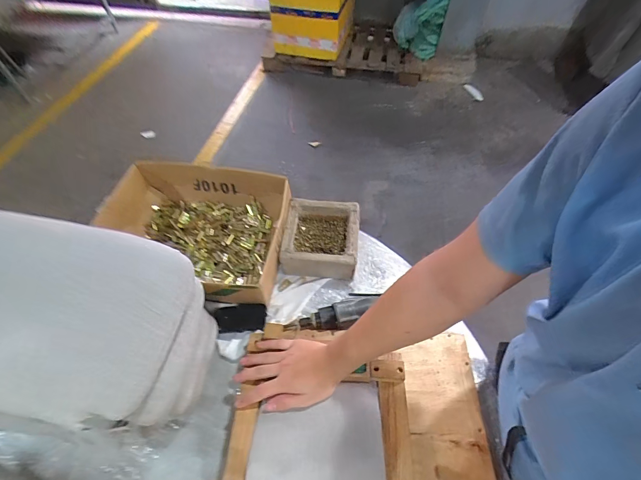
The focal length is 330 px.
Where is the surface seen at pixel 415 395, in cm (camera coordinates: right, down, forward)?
(17.0, 28.1, 59.6)

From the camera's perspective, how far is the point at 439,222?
175.7 cm

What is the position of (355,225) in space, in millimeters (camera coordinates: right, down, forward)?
(78, -32, 732)

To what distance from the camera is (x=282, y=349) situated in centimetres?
58.5

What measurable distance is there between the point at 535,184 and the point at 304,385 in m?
0.425

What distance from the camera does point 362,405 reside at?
54.3 cm

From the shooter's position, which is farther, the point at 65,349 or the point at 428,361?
the point at 428,361

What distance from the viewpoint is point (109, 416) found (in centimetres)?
33.0

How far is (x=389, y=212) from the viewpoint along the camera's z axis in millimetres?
1738

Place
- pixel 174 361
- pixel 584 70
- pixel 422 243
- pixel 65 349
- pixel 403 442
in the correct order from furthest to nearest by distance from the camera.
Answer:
pixel 584 70 > pixel 422 243 > pixel 403 442 > pixel 174 361 > pixel 65 349

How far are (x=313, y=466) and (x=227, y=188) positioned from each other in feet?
2.053

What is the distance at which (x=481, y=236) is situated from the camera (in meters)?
0.336

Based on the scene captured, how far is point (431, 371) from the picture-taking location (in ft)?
2.028

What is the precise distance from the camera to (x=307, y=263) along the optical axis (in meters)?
0.703

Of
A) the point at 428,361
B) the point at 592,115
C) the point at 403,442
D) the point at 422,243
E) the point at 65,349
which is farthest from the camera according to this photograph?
the point at 422,243

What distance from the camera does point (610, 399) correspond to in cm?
23.6

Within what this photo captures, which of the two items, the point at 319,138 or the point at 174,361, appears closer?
the point at 174,361

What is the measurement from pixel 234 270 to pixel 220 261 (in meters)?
0.043

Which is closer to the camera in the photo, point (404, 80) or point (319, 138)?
point (319, 138)

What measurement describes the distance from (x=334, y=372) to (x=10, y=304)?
41.6 cm

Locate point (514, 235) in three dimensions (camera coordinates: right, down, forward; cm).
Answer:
(17.6, -0.4, 29.9)

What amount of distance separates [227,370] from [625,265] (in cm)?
61.1

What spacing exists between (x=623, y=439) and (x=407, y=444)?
0.366m
